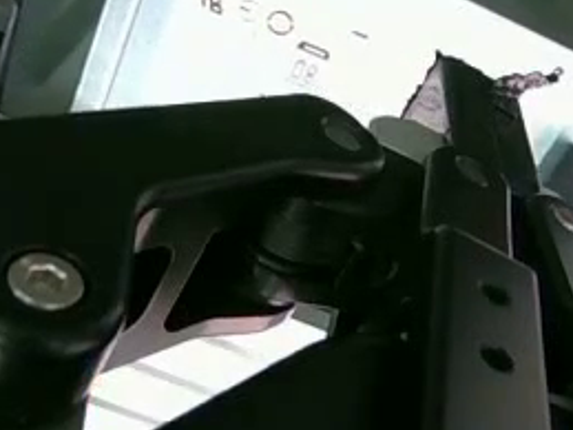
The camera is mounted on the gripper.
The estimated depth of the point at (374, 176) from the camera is 11.7 cm.
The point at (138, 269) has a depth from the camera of 9.7 cm.
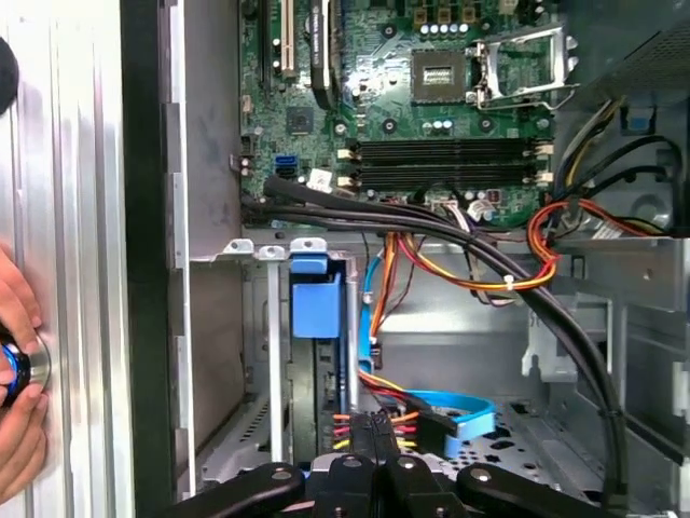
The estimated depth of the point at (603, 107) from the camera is 31.3 cm.
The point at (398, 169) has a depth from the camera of 33.2 cm.
